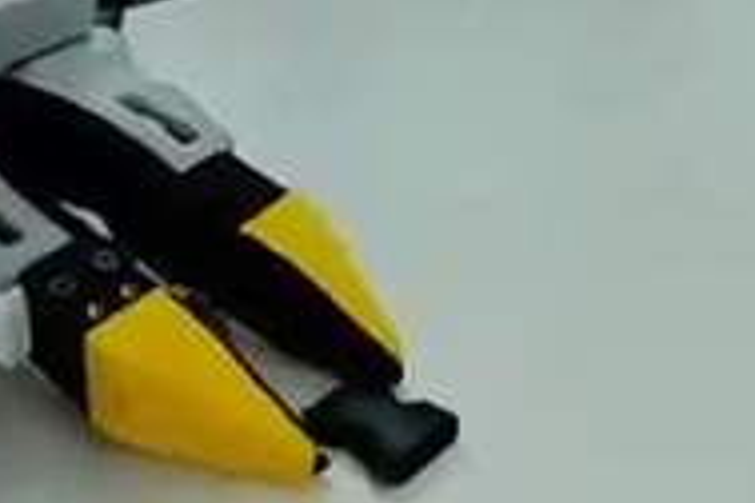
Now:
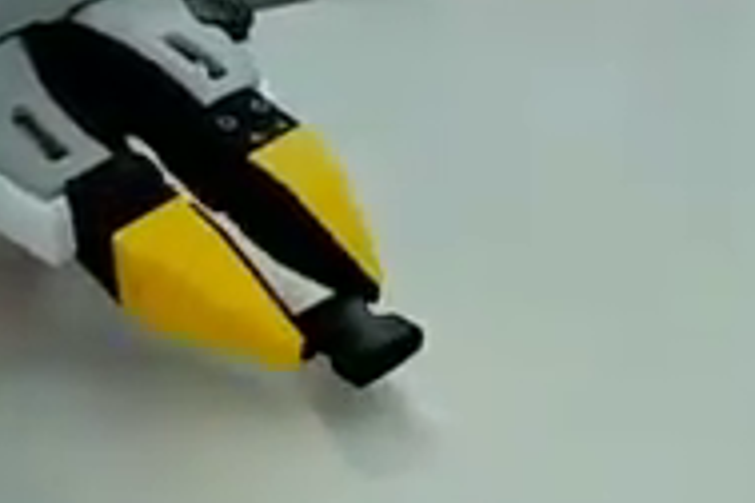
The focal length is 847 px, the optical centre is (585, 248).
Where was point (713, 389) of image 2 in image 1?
out of view
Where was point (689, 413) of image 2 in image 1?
out of view
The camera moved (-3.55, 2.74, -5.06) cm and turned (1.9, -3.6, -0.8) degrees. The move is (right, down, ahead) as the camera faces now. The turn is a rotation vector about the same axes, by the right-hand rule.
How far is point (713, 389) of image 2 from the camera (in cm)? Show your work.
In image 1: out of view, so can't triangulate
Depth by eye ≈ 19.5 cm
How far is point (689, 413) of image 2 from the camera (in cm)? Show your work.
In image 1: out of view, so can't triangulate
Depth by eye ≈ 18.7 cm
